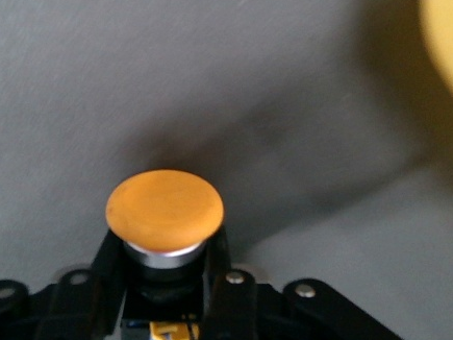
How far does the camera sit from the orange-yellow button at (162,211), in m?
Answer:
0.133
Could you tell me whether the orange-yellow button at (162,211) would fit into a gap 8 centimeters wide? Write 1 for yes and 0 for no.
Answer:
1
